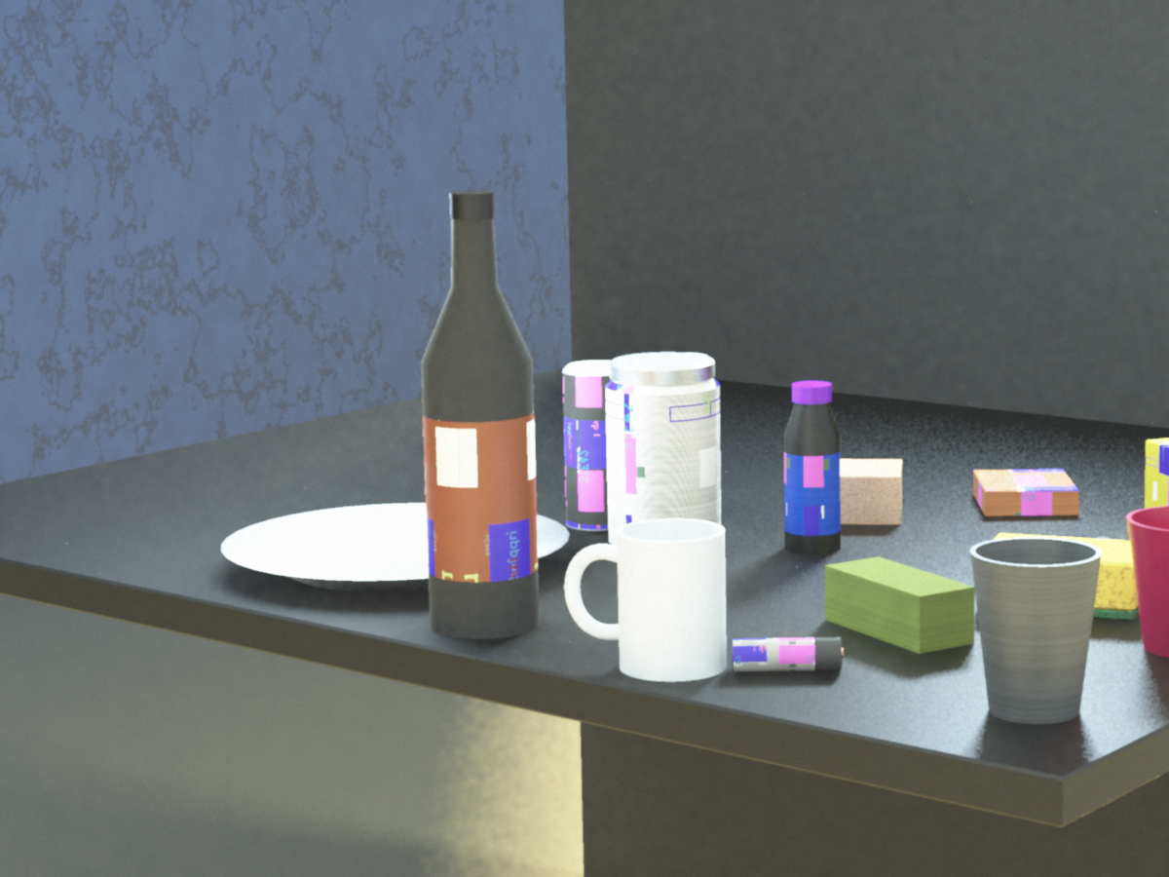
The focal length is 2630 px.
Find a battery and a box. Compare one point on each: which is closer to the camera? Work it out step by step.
Battery: pixel (787, 654), depth ≈ 169.0 cm
Box: pixel (1025, 492), depth ≈ 213.8 cm
Depths: 169.0 < 213.8
Closer: battery
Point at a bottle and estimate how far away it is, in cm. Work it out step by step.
Position in the image: (811, 473)
Opposite edges: (812, 381), (812, 553)
Size in pixels = 553 − 381 = 172 px
Real size ≈ 13.3 cm
Depth = focal length × real size ÷ size in pixels = 2630 × 13.3 ÷ 172 = 203.4 cm
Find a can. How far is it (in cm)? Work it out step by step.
Position in the image: (585, 445)
Opposite edges: (587, 361), (587, 533)
Size in pixels = 533 − 361 = 172 px
Real size ≈ 13.8 cm
Depth = focal length × real size ÷ size in pixels = 2630 × 13.8 ÷ 172 = 211.0 cm
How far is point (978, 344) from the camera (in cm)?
263.5
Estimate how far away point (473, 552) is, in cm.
178.5
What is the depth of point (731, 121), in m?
2.789
